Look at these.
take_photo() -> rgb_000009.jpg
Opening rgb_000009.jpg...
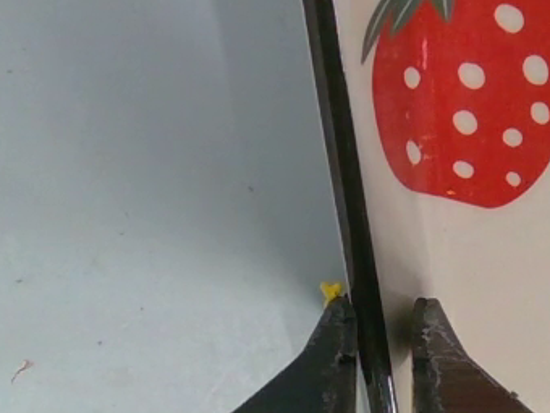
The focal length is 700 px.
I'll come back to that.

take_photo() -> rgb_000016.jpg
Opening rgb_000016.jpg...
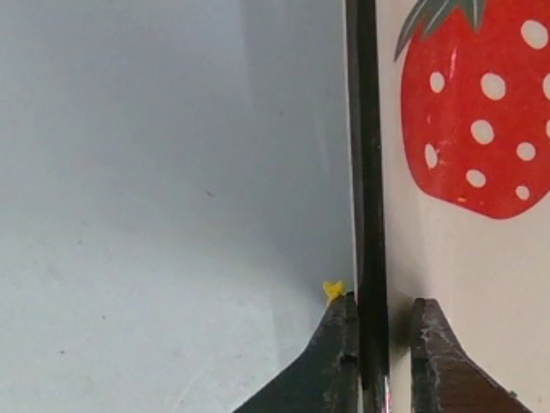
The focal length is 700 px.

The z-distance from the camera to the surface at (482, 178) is 14.0 cm.
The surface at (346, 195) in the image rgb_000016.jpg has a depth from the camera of 14.2 cm.
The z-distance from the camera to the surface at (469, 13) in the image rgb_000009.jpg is 12.5 cm.
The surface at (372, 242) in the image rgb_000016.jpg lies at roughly 14.2 cm from the camera.
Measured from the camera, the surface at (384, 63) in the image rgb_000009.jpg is 12.8 cm away.
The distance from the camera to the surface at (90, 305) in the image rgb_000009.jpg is 14.4 cm.
